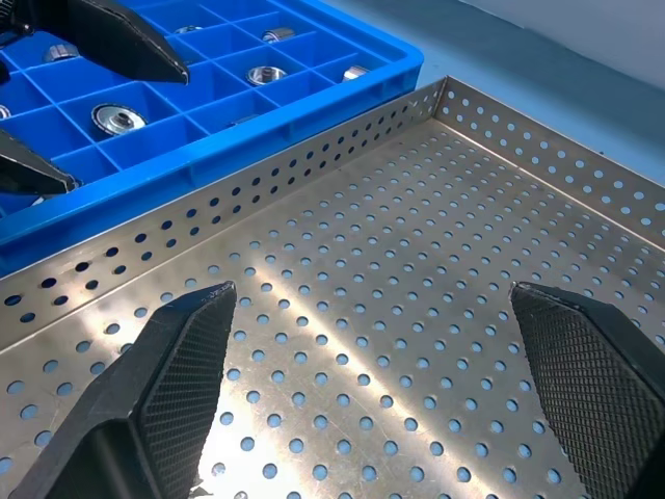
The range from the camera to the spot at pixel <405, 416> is 9 inches.
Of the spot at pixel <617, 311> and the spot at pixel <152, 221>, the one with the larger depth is the spot at pixel <152, 221>.
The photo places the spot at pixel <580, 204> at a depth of 14 inches.
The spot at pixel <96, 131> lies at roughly 11 inches from the camera.
